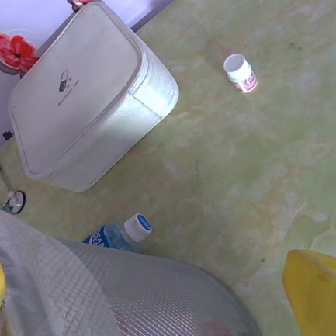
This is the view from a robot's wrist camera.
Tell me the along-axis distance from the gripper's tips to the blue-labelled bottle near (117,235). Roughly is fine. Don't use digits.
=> twenty-three centimetres
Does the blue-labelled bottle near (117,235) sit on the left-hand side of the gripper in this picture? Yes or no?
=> yes
